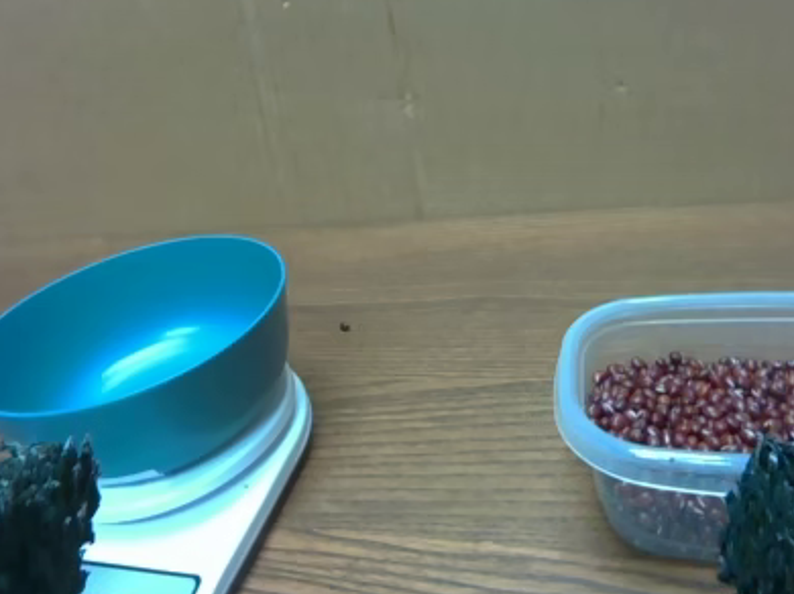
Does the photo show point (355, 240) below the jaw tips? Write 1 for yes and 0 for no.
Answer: 0
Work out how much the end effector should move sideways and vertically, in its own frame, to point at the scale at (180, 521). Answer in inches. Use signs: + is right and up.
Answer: -4.6, -7.2
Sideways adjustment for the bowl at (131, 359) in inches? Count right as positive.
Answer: -7.2
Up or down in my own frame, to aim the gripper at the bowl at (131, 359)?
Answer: down
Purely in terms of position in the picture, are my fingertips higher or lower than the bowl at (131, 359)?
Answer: lower
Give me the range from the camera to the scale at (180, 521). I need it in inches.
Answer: 12.3
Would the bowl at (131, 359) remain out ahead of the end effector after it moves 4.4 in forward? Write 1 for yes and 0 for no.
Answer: 1
